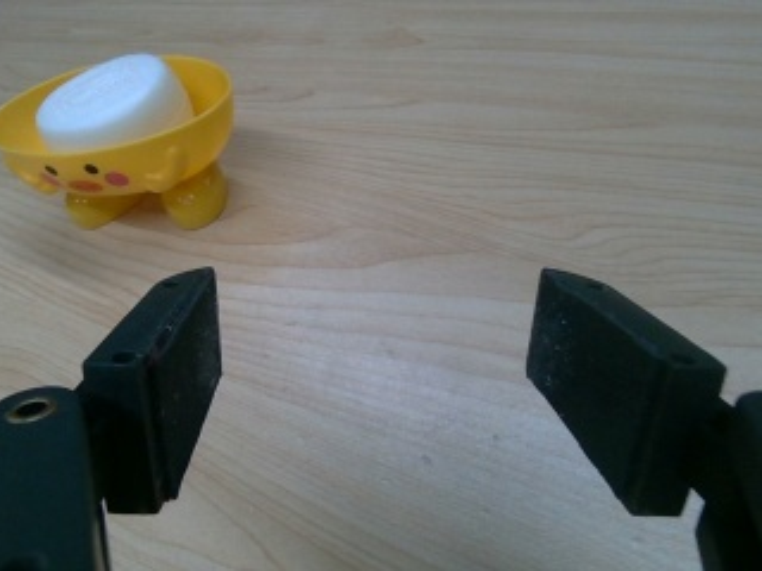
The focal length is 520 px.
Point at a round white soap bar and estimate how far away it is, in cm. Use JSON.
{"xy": [125, 101], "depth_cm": 21.5}
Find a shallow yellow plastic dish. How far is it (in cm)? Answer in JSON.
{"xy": [163, 162], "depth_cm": 21.5}
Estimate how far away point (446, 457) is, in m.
0.16
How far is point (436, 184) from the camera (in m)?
0.24
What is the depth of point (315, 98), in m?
0.30
